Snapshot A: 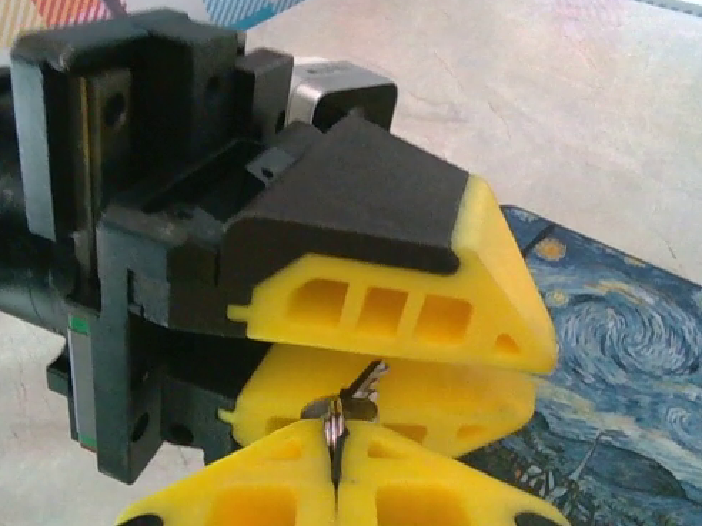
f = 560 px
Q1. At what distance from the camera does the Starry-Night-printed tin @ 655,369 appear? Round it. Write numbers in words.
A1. twenty-two centimetres

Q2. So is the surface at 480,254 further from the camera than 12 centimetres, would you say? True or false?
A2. false

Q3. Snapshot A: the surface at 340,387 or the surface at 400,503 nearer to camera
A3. the surface at 400,503

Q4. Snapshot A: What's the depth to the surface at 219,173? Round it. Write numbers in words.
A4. eleven centimetres

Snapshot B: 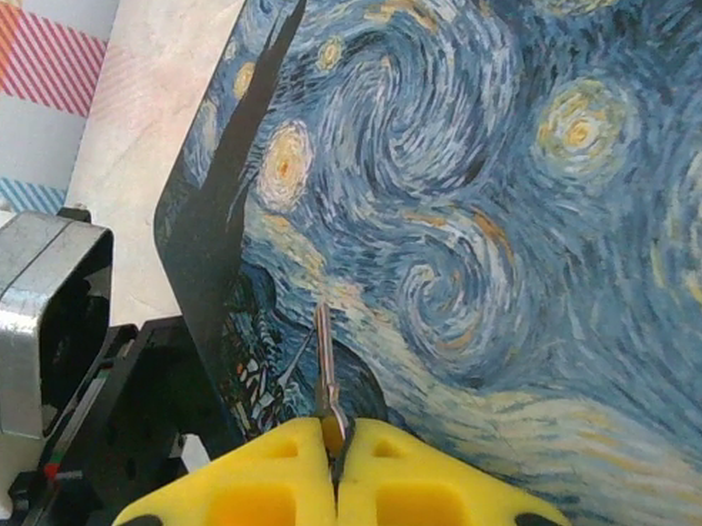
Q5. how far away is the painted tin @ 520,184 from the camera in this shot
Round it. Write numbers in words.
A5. nine centimetres

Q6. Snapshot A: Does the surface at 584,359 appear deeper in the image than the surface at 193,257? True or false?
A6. true

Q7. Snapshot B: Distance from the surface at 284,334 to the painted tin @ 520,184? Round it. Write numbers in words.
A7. six centimetres

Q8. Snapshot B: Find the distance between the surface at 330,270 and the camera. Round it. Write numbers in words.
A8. twelve centimetres

